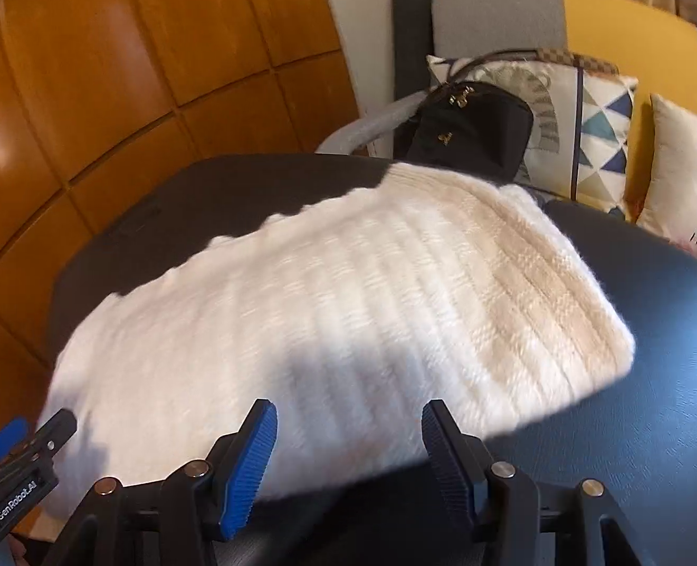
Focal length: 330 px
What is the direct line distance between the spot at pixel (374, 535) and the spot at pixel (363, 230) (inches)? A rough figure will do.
~8 in
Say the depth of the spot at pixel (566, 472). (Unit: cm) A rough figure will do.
~10 cm
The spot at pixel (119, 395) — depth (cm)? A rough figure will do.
~18 cm
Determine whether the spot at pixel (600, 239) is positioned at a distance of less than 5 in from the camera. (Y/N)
N
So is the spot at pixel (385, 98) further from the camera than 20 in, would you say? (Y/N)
Y
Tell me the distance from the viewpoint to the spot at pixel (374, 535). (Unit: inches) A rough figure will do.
~4 in
